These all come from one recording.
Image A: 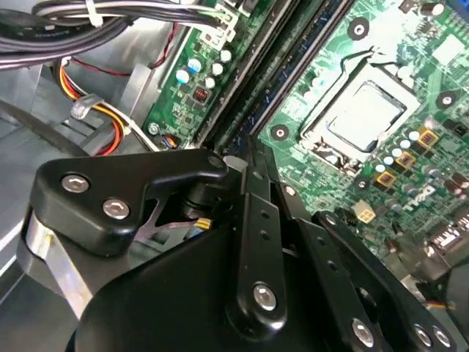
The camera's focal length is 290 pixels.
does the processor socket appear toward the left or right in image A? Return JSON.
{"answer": "right"}
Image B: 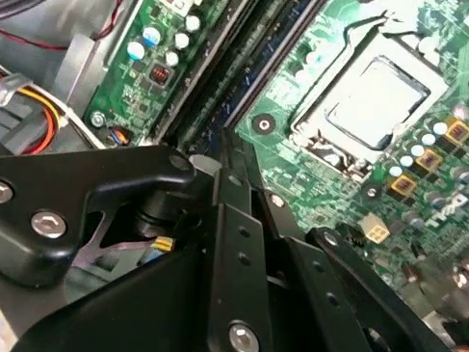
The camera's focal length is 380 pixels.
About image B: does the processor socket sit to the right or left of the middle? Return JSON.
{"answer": "right"}
